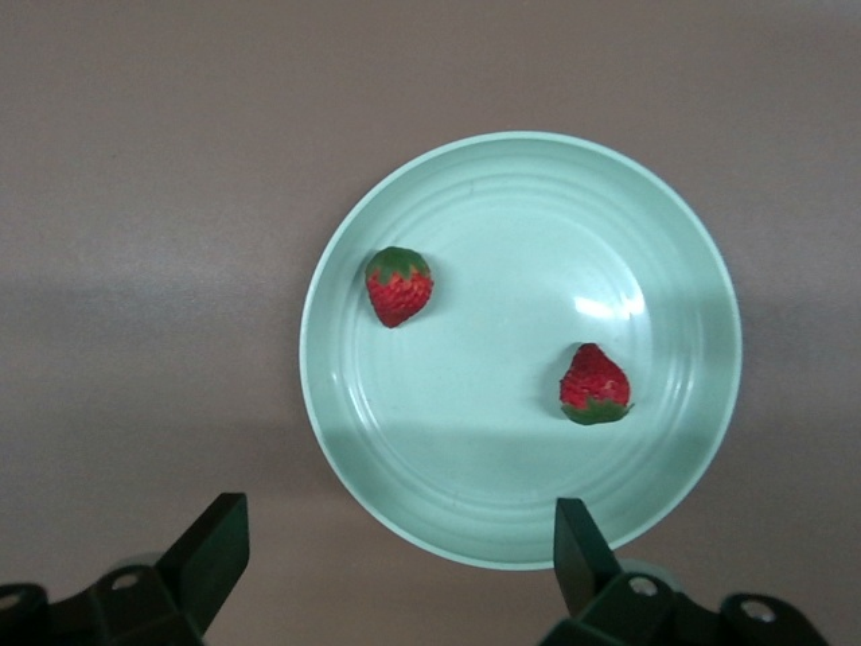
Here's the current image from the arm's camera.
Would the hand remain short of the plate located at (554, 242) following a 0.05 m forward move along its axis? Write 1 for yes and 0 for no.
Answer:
1
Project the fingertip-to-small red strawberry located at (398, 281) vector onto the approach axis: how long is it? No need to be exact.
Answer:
0.07 m
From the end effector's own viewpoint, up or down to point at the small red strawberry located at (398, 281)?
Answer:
Up
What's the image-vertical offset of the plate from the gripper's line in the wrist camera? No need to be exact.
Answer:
Up by 0.10 m
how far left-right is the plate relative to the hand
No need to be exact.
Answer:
Right by 0.07 m
